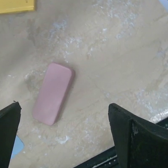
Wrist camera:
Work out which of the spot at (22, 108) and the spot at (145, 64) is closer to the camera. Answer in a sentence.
The nearer to the camera, of the spot at (22, 108) and the spot at (145, 64), is the spot at (145, 64).
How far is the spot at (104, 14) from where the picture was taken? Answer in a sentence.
The distance between the lens and the spot at (104, 14) is 42.4 cm.
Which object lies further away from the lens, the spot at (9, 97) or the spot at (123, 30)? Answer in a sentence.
Of the spot at (9, 97) and the spot at (123, 30), the one sitting further away is the spot at (9, 97).
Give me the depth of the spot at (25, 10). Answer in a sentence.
Measured from the camera, the spot at (25, 10) is 44.9 cm away.
